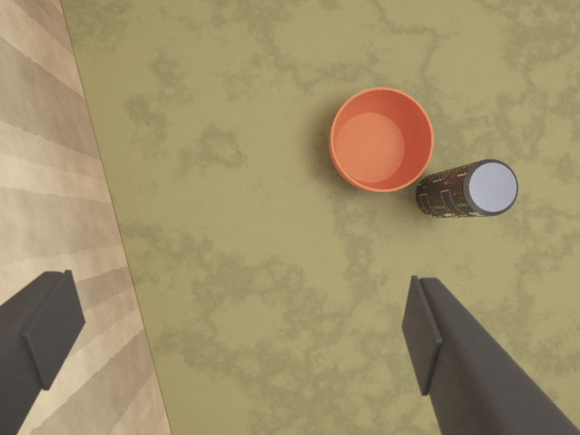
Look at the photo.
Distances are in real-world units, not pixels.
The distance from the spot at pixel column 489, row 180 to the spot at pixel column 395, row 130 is 0.156 m.
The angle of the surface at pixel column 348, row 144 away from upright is 90°.
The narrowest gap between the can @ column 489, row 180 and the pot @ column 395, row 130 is 0.016 m.
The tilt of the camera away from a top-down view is 4°.
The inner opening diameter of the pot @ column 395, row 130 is 0.108 m.
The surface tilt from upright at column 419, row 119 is 6°.
